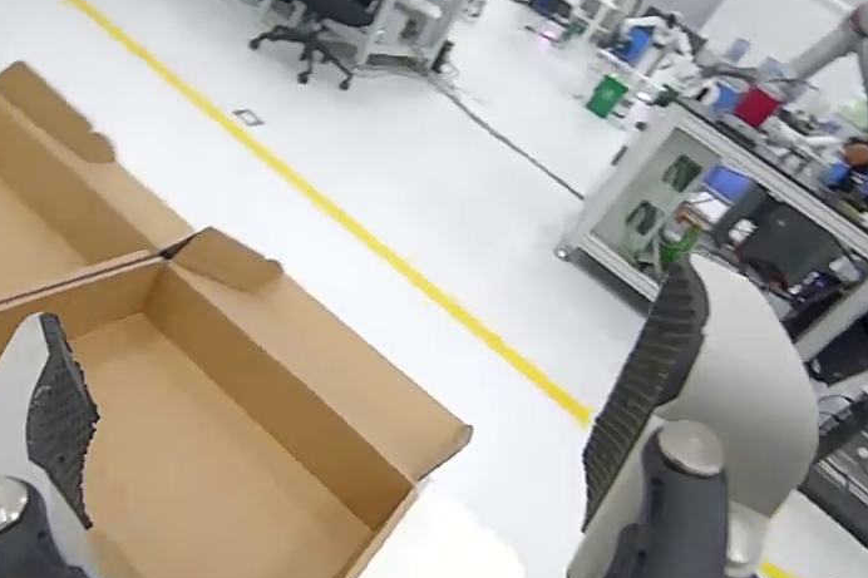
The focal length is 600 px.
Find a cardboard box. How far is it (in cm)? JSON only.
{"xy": [260, 451], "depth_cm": 53.4}
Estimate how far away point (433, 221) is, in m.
2.788
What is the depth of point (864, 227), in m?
2.623
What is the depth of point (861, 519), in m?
2.432
